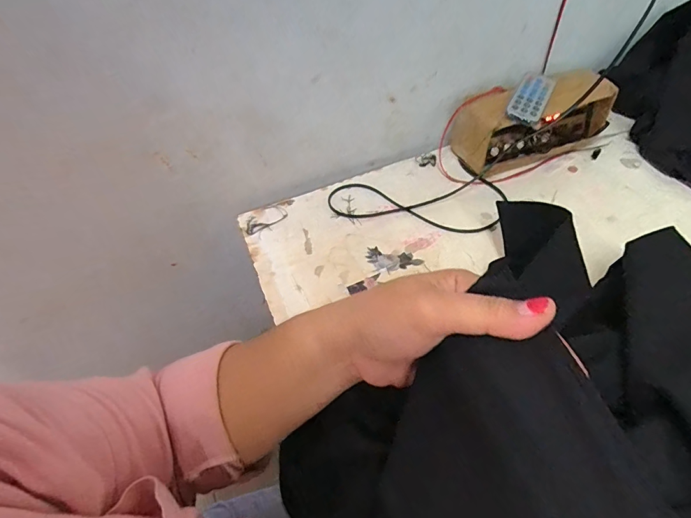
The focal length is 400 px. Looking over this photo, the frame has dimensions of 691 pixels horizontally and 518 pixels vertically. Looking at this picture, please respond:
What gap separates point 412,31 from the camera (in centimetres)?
44.2

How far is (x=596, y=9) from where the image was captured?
51.5 cm

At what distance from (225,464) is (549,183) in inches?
18.49

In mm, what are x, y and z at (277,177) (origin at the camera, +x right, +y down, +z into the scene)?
(-86, -103, 509)

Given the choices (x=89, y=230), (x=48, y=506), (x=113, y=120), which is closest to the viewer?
(x=48, y=506)

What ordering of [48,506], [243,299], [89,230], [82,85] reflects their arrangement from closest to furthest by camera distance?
[48,506], [82,85], [89,230], [243,299]

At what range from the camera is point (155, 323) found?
0.595 meters

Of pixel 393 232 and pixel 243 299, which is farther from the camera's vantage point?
pixel 243 299

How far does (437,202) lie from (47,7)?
390 mm

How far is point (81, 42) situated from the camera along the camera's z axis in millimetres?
283

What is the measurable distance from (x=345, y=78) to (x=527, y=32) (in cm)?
24.6

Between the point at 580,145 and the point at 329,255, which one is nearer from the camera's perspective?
the point at 329,255

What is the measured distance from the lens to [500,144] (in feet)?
1.646

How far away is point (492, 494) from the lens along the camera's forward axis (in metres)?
0.223

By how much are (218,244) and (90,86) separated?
24.0 cm

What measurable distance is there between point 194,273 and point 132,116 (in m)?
0.231

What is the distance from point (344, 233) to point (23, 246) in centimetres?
35.4

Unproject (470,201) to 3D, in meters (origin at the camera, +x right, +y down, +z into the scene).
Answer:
(0.152, -0.070, 0.489)

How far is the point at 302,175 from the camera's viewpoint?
1.711 feet

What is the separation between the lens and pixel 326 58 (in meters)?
0.431

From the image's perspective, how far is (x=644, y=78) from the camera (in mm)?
535

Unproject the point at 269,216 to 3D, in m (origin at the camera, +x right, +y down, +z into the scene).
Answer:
(-0.095, -0.053, 0.501)
